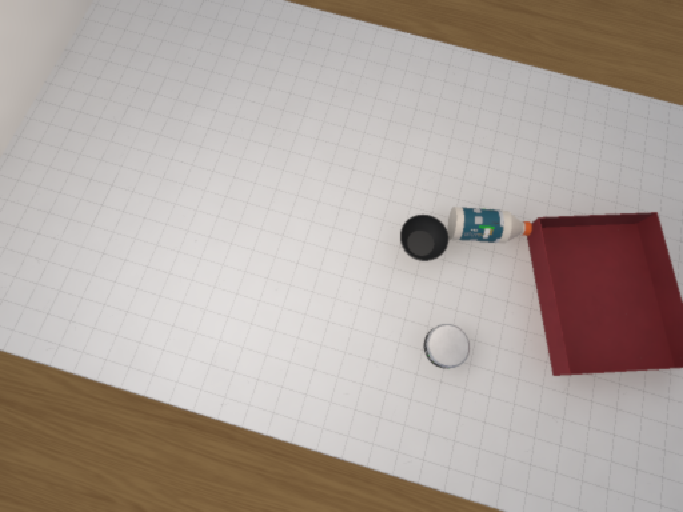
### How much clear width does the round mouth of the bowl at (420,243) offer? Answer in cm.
9.8 cm

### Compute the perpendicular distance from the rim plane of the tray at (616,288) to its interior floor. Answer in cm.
6.3 cm

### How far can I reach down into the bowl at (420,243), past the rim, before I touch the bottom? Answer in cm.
3.9 cm

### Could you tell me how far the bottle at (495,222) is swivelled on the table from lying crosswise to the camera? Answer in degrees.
4 degrees

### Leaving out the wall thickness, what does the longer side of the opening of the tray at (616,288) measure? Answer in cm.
31.0 cm

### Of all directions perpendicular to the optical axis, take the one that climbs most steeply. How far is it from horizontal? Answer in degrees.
17 degrees

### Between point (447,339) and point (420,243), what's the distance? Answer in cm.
21.0 cm

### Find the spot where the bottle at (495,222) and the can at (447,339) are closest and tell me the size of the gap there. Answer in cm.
17.7 cm

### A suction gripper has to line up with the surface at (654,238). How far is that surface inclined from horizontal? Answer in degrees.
90 degrees

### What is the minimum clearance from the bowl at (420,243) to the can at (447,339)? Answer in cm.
12.9 cm

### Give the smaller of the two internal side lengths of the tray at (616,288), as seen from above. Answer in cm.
25.0 cm

